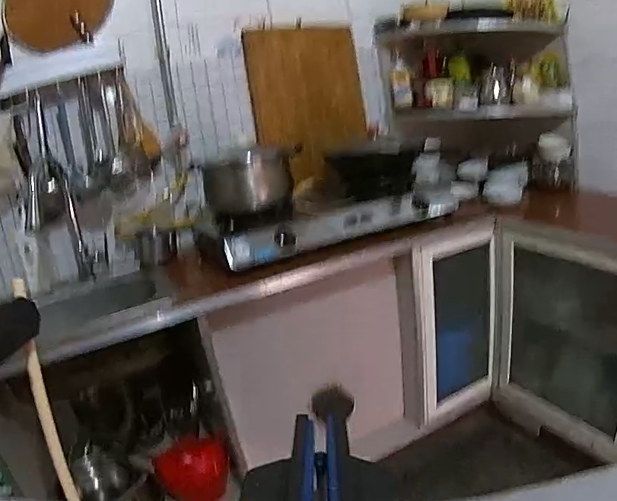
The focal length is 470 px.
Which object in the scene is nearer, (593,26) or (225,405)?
(225,405)

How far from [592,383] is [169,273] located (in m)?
1.257

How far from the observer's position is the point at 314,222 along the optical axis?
3.854 ft

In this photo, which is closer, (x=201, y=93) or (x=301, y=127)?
(x=201, y=93)

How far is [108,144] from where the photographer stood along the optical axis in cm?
133.8

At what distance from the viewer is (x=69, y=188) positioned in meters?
1.236

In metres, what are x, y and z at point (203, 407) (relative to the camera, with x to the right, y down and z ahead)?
(-0.315, 0.461, 1.316)

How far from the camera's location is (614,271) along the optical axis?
3.288ft

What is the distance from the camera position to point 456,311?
1.374 meters

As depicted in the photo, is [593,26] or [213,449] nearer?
[213,449]

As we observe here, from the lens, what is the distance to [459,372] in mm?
1451

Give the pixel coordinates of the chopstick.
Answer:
(49, 423)

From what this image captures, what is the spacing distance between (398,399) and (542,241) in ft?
2.190

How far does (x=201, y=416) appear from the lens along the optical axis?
1.347 meters

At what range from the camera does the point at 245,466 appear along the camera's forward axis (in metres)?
1.131

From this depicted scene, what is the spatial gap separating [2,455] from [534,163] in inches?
77.15

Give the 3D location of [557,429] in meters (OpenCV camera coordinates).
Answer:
(0.799, 0.552, 1.266)

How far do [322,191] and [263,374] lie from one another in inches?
25.55
